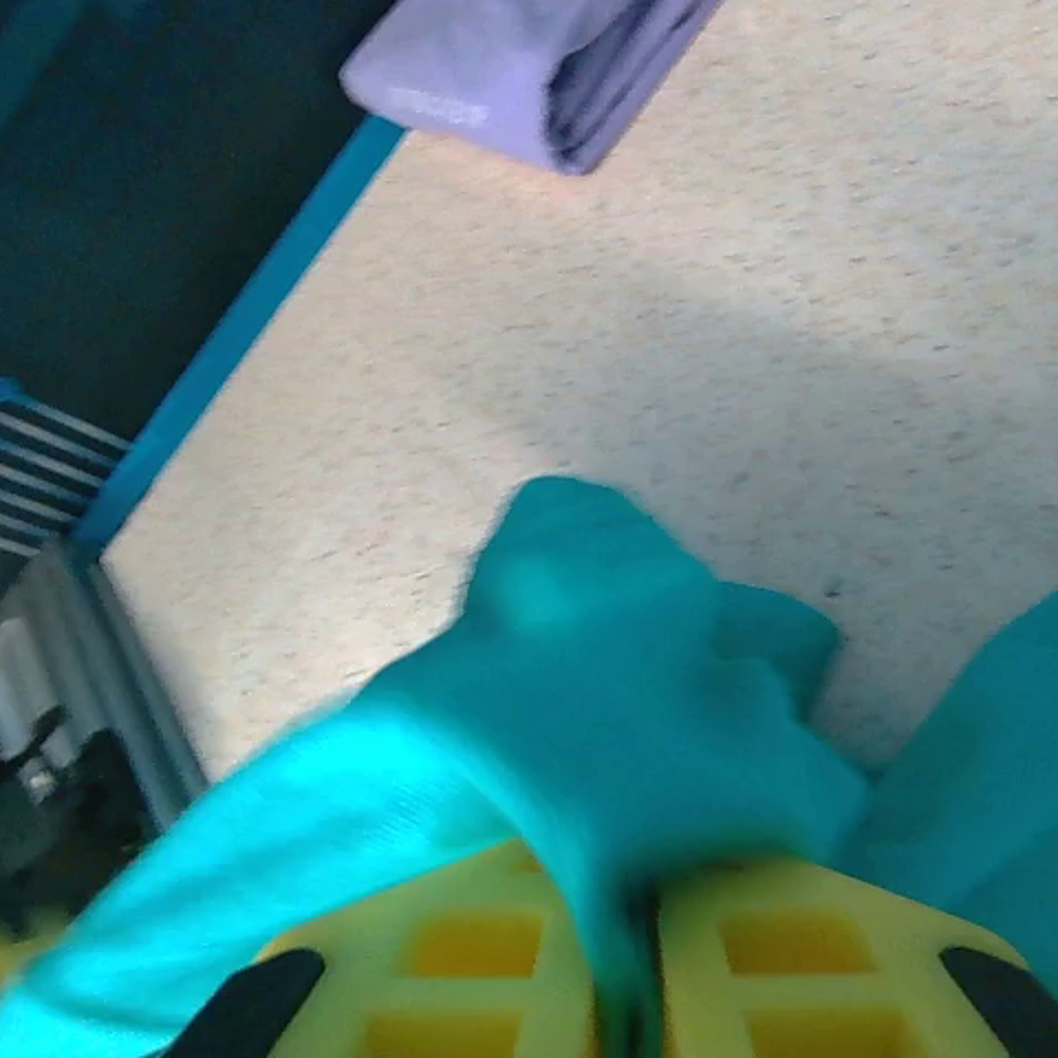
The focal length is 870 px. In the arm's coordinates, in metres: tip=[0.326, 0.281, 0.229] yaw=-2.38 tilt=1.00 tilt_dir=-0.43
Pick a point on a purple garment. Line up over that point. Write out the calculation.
Purple garment: pixel (538, 82)
Where the gripper would land: (626, 858)
Error right in the image ≈ -0.134 m
Error up in the image ≈ 0.391 m
Image right, in the arm's axes = (cos(yaw), sin(yaw)) = (cos(-2.38), sin(-2.38)) = (-0.724, -0.690)
Image up, in the arm's axes = (-sin(yaw), cos(yaw)) = (0.690, -0.724)
Move = error right × image right + error up × image up = -0.134 × (-0.724, -0.690) + 0.391 × (0.690, -0.724) = (0.367, -0.191) m
New position = tip + move = (0.326, 0.281) + (0.367, -0.191) = (0.693, 0.090) m
Length of the move = √(0.367² + (-0.191)²) = 0.414 m
Lined up to begin with (within 0.02 m)? 0.414 ≥ 0.02, so no
